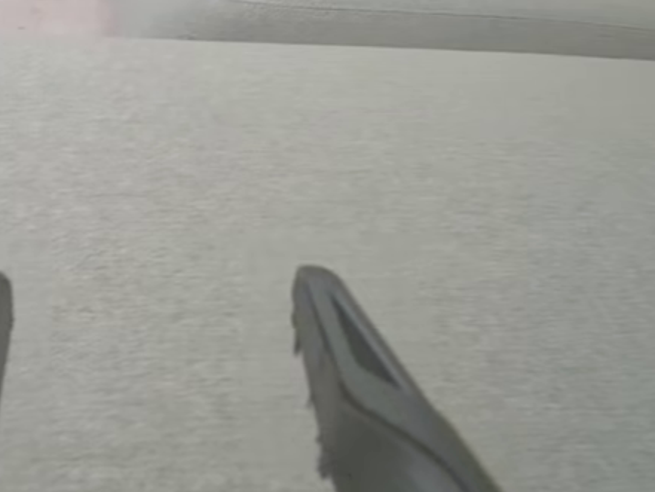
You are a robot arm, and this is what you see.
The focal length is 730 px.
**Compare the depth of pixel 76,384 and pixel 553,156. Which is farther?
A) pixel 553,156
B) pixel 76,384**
A

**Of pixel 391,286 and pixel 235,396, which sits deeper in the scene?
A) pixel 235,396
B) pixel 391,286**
B

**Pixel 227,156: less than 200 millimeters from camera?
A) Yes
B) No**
B

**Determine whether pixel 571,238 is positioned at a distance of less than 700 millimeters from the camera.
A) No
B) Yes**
B

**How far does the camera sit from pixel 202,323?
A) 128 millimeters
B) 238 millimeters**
B

